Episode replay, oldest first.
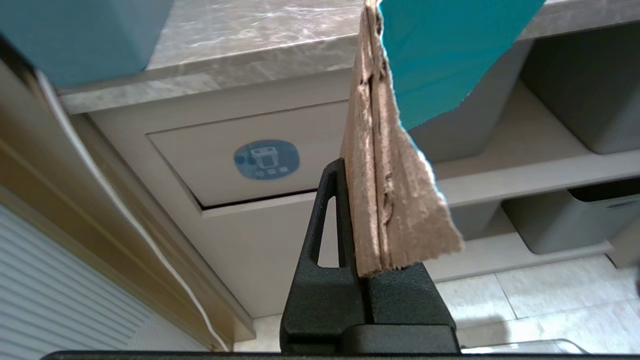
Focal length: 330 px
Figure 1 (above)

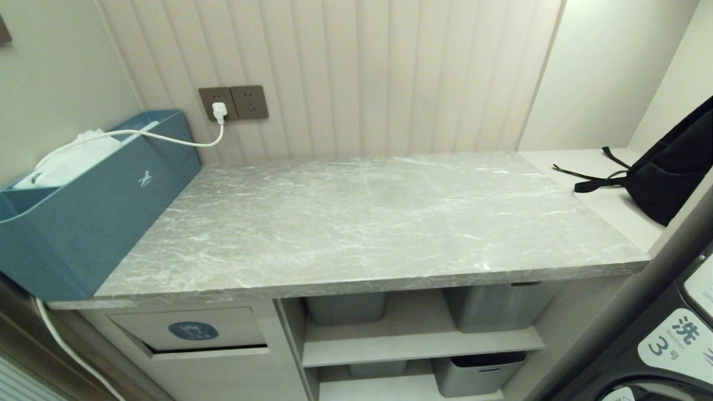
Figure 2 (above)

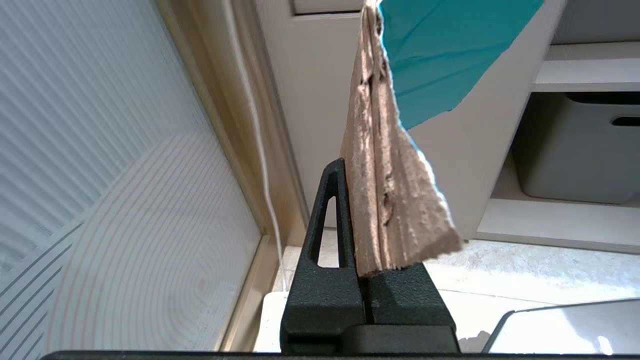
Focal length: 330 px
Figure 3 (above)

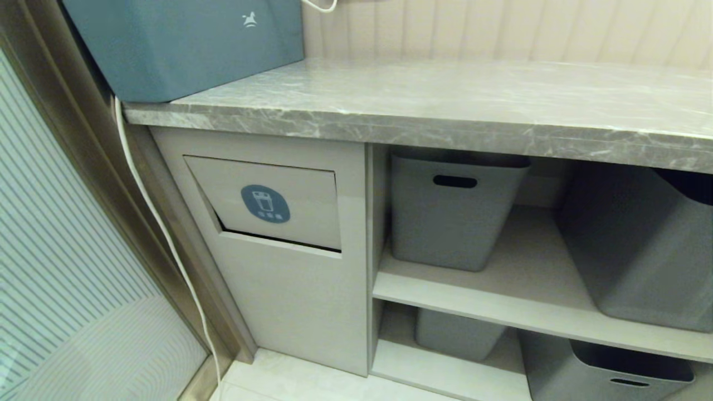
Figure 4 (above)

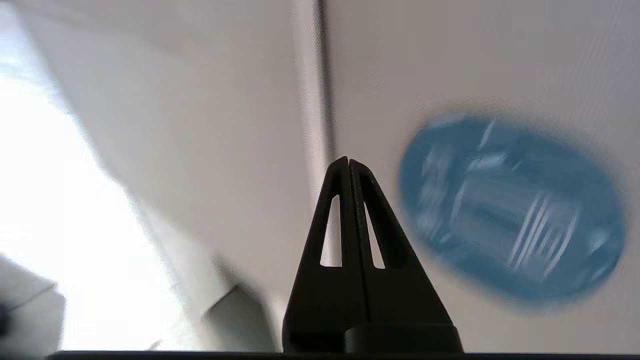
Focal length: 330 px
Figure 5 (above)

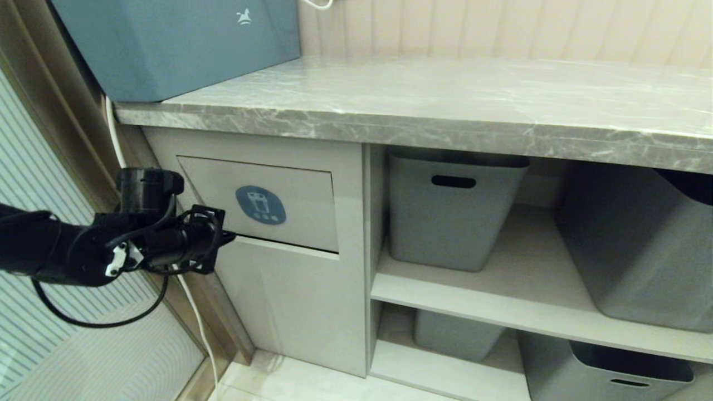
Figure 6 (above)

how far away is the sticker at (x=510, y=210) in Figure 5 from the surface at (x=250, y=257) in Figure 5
27.5 centimetres
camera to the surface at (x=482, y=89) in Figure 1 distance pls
60.1 centimetres
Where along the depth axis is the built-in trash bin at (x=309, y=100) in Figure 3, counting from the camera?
58.1 centimetres
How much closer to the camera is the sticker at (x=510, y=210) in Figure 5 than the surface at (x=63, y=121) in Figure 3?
16.0 centimetres
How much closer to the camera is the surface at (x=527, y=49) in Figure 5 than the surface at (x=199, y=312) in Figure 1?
66.2 centimetres
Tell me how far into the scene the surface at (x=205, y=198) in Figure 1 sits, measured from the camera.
57.4 centimetres
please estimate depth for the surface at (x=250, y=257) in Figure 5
35.4 centimetres
